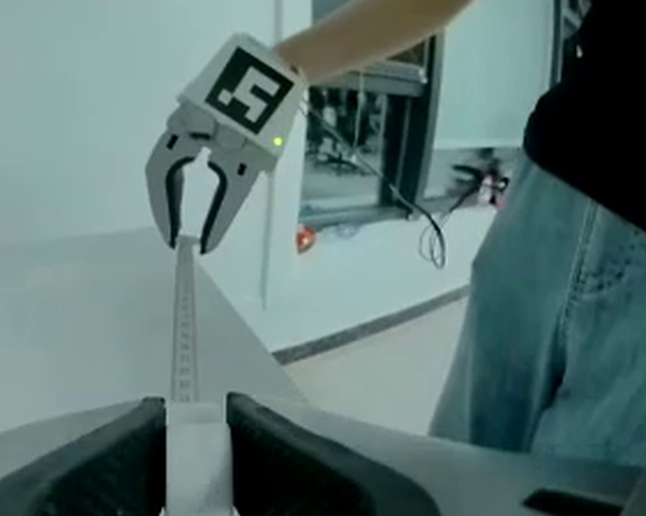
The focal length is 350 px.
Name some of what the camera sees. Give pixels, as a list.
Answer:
- white tape measure case [190, 489]

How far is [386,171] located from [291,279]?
88.0 centimetres

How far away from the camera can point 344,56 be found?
0.324 metres

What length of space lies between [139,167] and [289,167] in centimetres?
43.3

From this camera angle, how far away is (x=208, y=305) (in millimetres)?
341

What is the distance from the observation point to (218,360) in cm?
27.8

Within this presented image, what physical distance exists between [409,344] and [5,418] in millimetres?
1544

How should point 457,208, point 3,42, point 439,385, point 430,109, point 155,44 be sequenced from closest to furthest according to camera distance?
point 3,42 < point 155,44 < point 439,385 < point 430,109 < point 457,208

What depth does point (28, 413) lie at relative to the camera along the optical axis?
17.9 centimetres

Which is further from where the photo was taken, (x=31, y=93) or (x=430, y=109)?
(x=430, y=109)

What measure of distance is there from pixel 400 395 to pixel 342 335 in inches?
12.66

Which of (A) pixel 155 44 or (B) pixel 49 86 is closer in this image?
(B) pixel 49 86

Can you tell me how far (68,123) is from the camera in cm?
56.6

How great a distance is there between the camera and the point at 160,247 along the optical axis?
0.460 meters

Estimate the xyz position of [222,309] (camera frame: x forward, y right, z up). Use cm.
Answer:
(33.9, -9.7, -5.3)

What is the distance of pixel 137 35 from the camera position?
589 mm

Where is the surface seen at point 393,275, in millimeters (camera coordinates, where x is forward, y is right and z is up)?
(1687, 321, -79)

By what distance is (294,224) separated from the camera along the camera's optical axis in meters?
1.088
